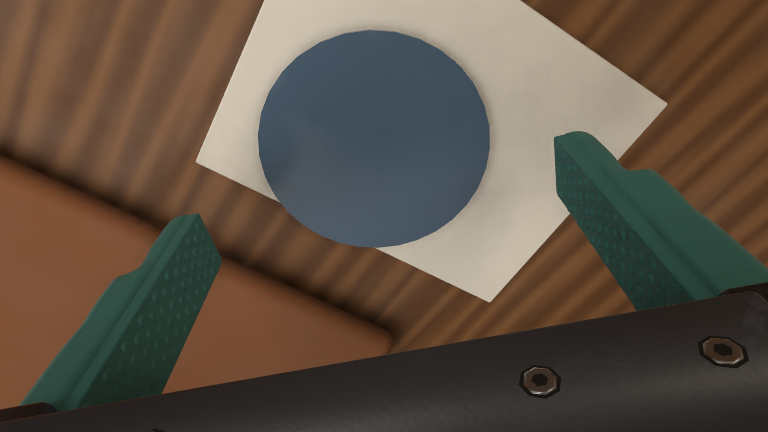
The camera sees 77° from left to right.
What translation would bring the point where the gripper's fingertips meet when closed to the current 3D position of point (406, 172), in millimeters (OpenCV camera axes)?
(10, -11, 19)

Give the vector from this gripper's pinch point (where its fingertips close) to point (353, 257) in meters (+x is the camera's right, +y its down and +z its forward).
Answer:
(-0.010, 0.021, 0.041)

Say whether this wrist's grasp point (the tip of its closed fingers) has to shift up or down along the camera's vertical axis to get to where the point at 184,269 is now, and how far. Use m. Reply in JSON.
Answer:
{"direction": "down", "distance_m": 0.019}

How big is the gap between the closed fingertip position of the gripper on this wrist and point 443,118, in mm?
37

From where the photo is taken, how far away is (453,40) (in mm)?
151

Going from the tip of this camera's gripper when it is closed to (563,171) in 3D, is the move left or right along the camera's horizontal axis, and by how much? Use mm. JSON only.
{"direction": "right", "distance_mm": 53}

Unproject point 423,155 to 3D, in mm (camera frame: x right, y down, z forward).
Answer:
(14, -21, 168)

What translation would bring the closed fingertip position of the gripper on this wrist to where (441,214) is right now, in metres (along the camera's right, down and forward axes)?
(0.024, 0.004, 0.028)

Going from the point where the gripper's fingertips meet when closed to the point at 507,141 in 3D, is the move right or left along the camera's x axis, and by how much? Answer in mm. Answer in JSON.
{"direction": "right", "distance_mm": 45}

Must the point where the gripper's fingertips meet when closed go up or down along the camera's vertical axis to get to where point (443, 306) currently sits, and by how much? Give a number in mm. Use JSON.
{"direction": "down", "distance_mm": 43}

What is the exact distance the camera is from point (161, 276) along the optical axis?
12.6 centimetres

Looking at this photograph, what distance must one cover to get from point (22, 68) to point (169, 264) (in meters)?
0.09

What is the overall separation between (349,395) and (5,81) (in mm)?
165

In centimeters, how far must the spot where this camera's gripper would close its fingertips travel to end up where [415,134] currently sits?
2.9

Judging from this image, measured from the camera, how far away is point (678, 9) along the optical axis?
148 mm

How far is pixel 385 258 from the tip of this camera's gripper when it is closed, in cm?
4.7

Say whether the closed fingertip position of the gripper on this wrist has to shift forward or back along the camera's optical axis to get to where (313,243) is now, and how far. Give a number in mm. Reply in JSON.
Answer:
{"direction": "forward", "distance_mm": 37}

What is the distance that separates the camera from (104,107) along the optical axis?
16.1 centimetres

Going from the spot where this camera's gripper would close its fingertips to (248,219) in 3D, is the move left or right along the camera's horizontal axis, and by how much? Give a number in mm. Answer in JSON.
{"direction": "left", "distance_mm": 49}

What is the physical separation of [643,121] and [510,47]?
0.06m
